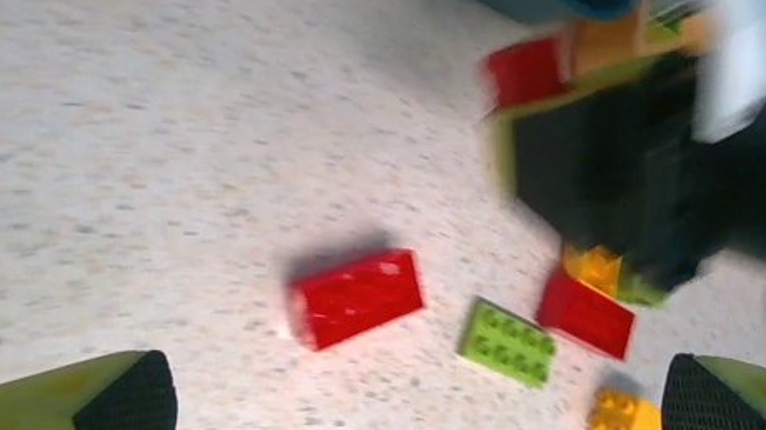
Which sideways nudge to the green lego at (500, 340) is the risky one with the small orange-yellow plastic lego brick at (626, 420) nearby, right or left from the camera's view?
right
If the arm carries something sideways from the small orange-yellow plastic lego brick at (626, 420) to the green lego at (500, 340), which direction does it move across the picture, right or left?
left
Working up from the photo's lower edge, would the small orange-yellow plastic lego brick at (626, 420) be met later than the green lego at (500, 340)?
no
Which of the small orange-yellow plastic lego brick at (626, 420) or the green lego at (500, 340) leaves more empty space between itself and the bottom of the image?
the green lego
